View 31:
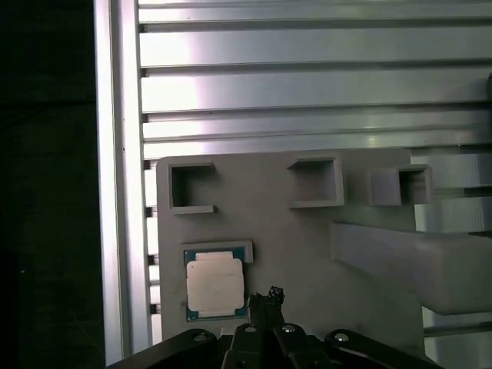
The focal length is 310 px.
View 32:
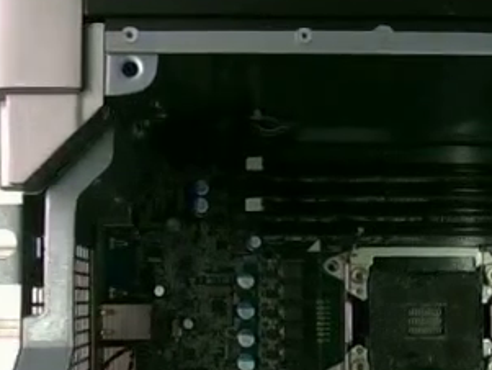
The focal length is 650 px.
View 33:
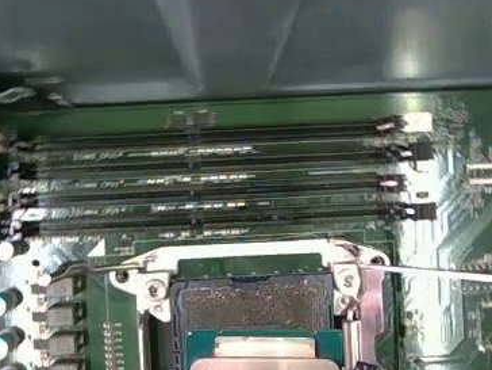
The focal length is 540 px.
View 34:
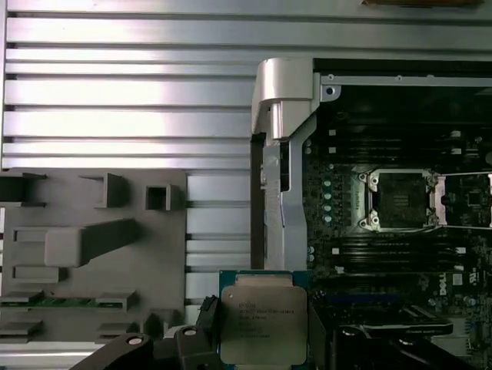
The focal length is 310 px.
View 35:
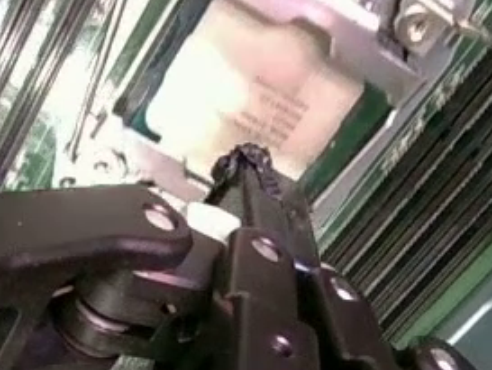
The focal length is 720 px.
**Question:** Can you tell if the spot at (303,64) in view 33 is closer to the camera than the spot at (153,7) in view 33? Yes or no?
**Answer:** no

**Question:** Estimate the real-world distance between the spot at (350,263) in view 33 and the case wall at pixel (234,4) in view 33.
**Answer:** roughly 115 millimetres

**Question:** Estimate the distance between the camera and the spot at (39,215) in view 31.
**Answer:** roughly 1045 millimetres

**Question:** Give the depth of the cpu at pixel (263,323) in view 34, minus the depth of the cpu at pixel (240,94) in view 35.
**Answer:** -27 millimetres

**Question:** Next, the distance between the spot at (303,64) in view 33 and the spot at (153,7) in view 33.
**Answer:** roughly 65 millimetres

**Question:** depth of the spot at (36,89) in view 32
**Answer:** roughly 187 millimetres

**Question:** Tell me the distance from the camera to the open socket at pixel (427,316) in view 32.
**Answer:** roughly 326 millimetres

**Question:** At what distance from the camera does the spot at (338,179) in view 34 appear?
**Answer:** roughly 363 millimetres

